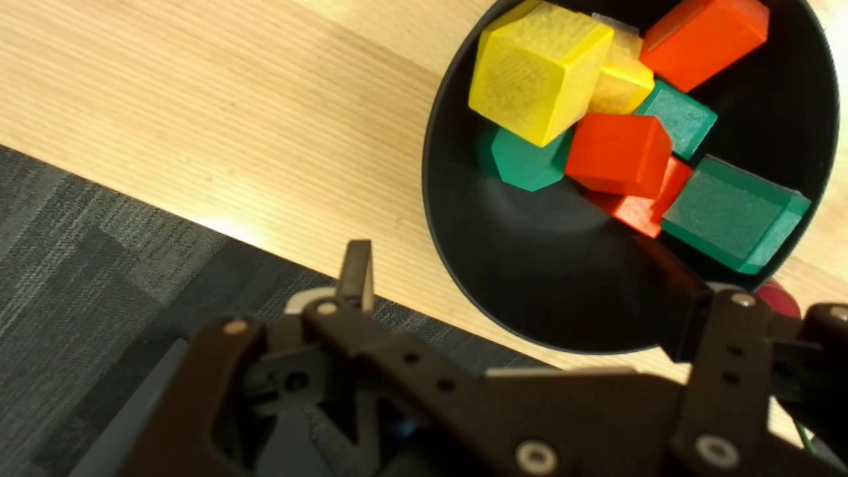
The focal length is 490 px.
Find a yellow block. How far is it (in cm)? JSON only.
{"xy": [543, 48], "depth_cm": 17.2}
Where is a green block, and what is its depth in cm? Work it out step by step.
Location: (734, 214)
Endpoints: (711, 256), (756, 176)
Apparent span = sqrt((756 - 711)**2 + (256 - 176)**2) = 92 px
Actual span ~ 3.7 cm
Depth = focal length * actual span / apparent span = 490 * 3.7 / 92 = 19.7 cm
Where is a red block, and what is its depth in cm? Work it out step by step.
Location: (619, 154)
Endpoints: (571, 147), (667, 159)
Apparent span = sqrt((667 - 571)**2 + (159 - 147)**2) = 97 px
Actual span ~ 4.0 cm
Depth = focal length * actual span / apparent span = 490 * 4.0 / 97 = 20.2 cm
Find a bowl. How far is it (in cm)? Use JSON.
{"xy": [534, 250], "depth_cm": 25.9}
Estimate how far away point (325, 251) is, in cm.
27.5
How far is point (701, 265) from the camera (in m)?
0.229
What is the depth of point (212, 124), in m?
0.259
